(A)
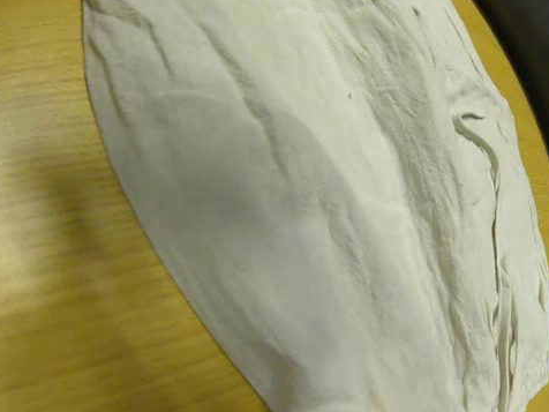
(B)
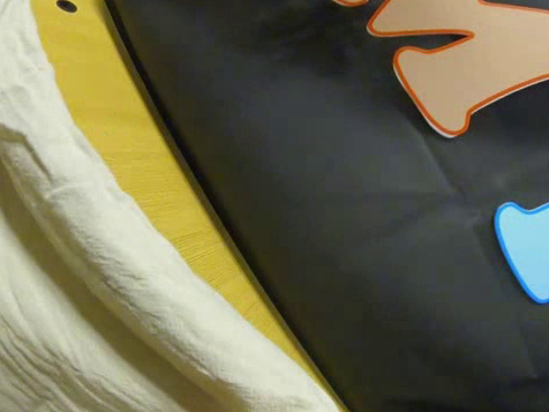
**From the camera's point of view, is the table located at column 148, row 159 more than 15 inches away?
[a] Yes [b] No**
a

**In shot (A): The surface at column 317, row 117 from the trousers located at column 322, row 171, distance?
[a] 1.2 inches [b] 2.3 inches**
a

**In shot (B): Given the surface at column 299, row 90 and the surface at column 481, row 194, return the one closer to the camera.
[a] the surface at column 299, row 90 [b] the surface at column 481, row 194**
b

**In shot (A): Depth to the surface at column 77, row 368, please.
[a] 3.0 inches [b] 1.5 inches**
a

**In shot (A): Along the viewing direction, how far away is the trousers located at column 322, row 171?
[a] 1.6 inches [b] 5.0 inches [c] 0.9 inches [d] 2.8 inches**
b

